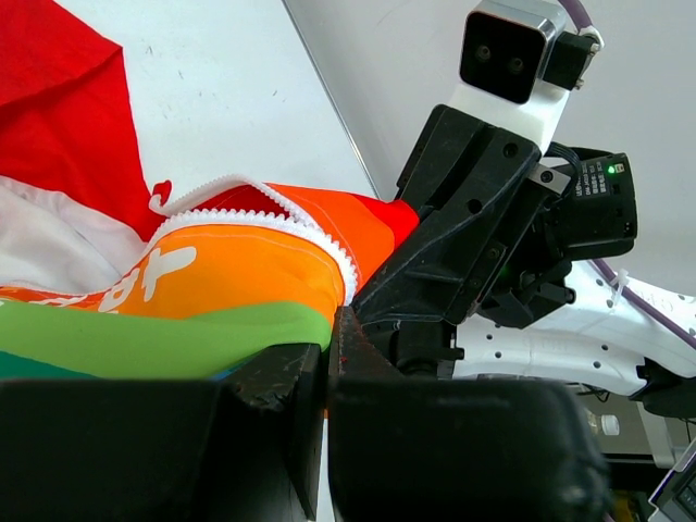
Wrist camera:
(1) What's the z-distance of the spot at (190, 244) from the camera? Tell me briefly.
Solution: Approximately 13.2 cm.
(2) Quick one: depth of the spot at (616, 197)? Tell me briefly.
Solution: Somewhere near 25.5 cm.
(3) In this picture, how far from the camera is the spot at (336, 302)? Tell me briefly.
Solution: I'd estimate 13.9 cm.
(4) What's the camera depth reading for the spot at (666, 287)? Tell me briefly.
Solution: The depth is 63.6 cm.
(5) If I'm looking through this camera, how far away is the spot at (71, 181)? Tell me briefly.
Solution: The depth is 34.7 cm.
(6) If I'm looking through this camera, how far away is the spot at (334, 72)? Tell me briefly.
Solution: It's about 73.5 cm away.
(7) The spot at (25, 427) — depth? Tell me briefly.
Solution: Roughly 3.1 cm from the viewpoint.
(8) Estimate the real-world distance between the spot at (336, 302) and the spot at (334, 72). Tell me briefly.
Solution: Roughly 68.9 cm in a straight line.
